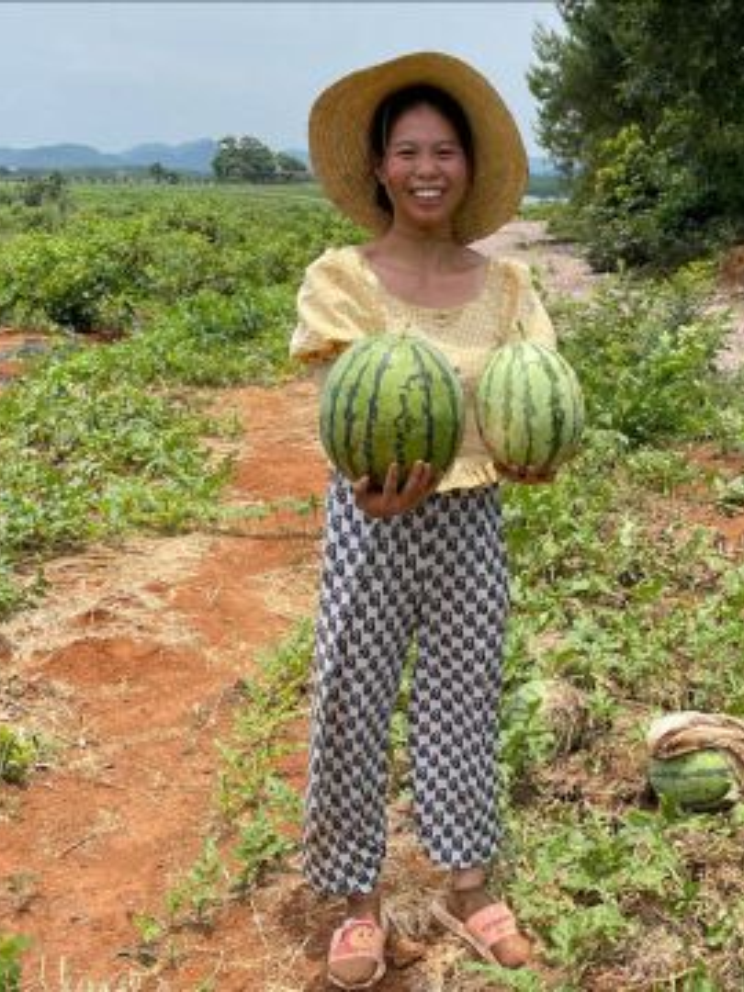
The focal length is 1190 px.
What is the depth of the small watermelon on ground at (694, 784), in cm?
332.0
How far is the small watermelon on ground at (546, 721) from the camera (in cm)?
372.9
